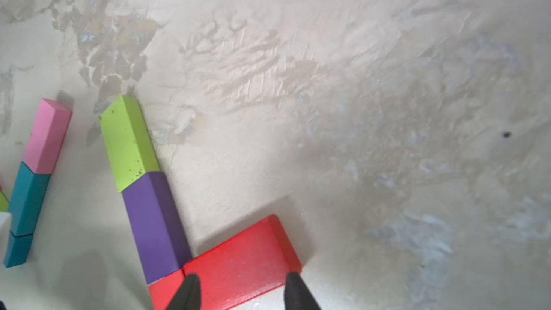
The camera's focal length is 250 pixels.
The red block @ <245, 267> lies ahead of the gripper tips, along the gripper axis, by 2.8 cm.
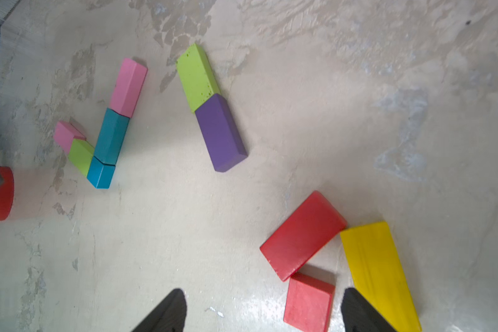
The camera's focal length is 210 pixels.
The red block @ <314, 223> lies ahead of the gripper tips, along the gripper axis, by 5.9 cm.
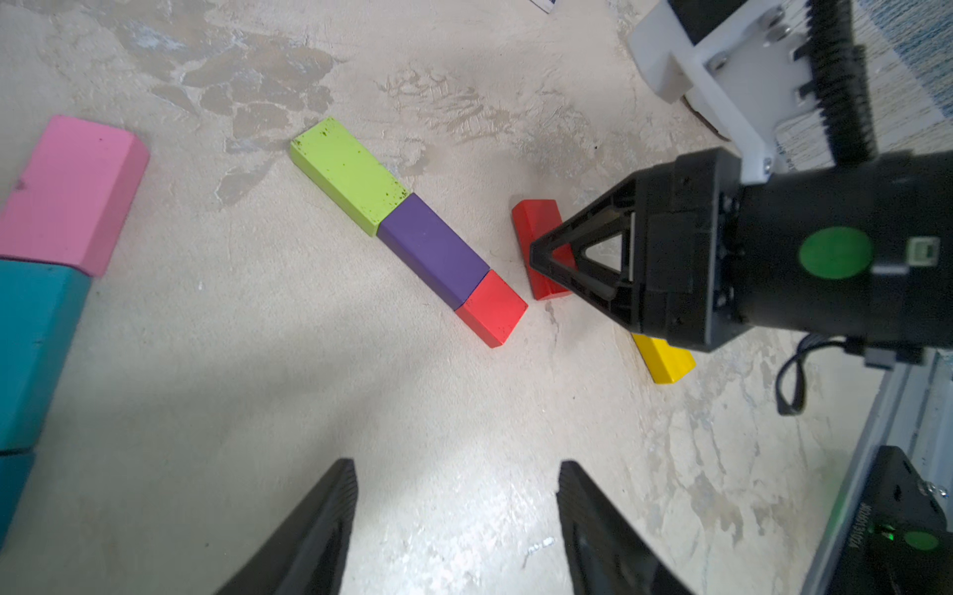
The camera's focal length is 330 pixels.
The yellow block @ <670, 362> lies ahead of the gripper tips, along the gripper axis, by 11.9 cm.
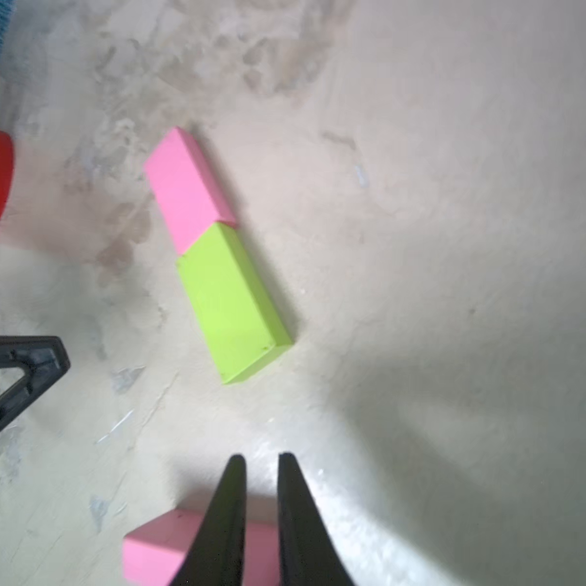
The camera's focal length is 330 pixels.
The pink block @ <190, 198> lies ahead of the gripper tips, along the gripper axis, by 9.6 cm.
